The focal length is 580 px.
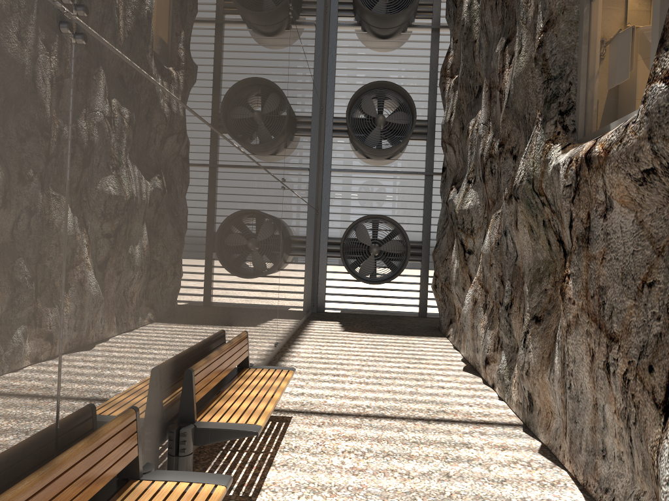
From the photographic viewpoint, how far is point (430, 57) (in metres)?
14.4

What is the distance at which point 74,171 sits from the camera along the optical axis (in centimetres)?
244

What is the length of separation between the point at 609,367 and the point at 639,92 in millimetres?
2247

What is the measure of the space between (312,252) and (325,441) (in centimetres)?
885

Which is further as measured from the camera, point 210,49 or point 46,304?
point 210,49

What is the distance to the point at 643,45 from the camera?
14.8ft

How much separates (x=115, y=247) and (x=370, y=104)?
37.8 ft

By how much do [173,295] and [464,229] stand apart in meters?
5.89

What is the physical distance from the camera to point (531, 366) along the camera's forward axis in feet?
17.4

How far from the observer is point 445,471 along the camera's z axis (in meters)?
4.33

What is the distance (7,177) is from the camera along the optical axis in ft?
6.51

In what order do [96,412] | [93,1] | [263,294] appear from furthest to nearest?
[263,294] > [96,412] > [93,1]

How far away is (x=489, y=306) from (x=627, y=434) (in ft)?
13.4

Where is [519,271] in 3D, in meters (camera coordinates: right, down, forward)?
(2.03, 0.23, 6.34)

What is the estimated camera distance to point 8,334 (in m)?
2.03

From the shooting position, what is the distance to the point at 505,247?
685 centimetres

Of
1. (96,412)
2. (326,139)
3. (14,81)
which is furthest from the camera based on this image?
(326,139)

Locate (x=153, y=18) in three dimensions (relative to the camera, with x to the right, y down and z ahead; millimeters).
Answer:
(-1007, -1294, 3229)

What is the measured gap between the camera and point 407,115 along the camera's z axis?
13663mm

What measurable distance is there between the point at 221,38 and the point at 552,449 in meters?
4.34

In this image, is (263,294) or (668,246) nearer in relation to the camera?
(668,246)

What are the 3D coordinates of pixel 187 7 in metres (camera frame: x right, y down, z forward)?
(-0.96, -1.60, 3.80)

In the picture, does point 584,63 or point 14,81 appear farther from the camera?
point 584,63
